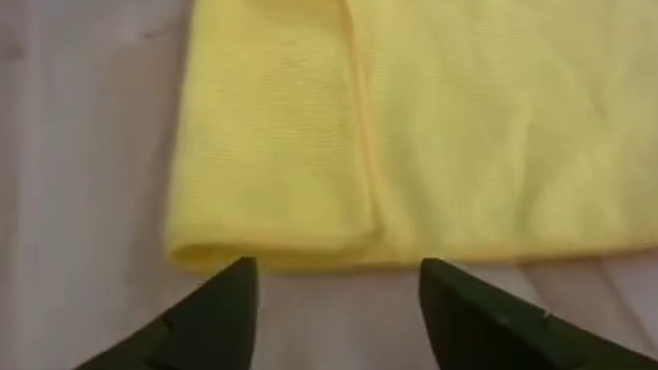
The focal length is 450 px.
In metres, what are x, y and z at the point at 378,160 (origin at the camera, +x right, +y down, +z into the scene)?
(0.018, -0.009, 0.167)

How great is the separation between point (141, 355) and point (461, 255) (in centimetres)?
11.0

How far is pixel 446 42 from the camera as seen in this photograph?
19.4 centimetres

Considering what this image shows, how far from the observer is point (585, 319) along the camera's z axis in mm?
135

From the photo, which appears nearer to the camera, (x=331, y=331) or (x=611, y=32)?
(x=331, y=331)

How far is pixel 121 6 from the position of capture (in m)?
0.220

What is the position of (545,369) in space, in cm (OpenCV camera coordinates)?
(2.9, 2.5, 6.0)

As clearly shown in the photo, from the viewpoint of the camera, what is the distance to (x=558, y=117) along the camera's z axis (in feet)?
0.563

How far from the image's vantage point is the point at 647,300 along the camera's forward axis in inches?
5.39

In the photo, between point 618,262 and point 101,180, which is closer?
point 618,262

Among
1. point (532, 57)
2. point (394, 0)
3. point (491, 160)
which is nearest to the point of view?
point (491, 160)

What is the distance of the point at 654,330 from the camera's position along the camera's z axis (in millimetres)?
133

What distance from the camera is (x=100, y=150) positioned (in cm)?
17.6

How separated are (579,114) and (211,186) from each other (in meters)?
0.137

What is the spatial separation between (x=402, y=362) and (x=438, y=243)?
4.0 centimetres

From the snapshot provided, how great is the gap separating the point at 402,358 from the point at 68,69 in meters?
0.186

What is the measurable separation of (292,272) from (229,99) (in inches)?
2.95

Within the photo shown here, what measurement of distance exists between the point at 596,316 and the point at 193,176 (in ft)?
0.436

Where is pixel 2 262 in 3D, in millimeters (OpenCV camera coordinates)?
(-116, 28, 153)

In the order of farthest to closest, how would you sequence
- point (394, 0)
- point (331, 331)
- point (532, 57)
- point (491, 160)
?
point (394, 0) > point (532, 57) > point (491, 160) > point (331, 331)

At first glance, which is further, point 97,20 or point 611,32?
point 97,20

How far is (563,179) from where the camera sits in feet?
0.521

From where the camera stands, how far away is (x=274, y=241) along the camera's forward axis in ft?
0.456
